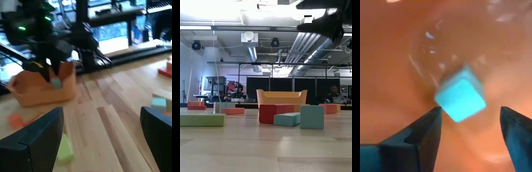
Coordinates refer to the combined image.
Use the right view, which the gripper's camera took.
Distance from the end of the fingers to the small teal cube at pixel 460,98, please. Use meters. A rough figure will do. Roughly 0.02 meters.
